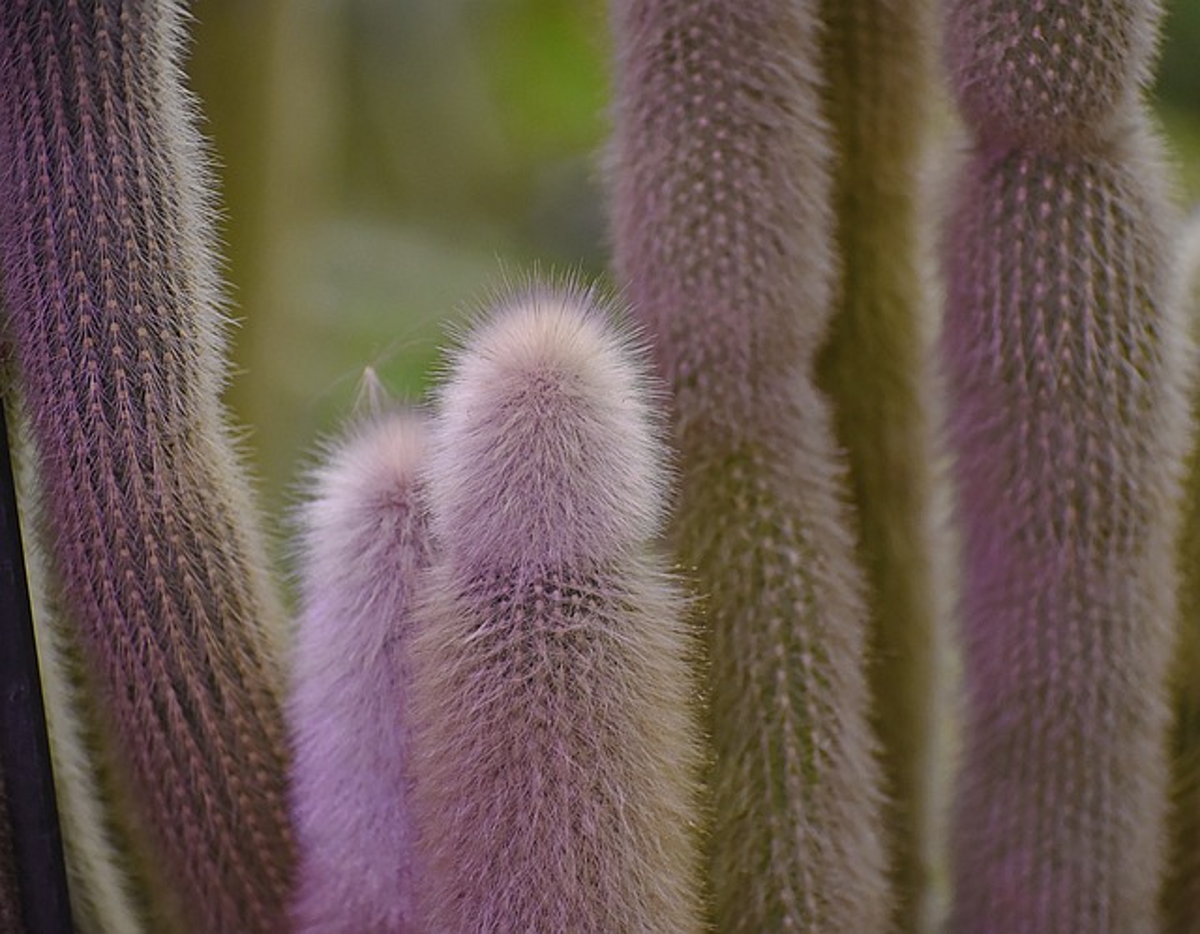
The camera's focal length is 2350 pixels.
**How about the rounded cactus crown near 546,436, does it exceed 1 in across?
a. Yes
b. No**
a. Yes

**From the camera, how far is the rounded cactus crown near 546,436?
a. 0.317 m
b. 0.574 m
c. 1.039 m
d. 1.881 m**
b. 0.574 m

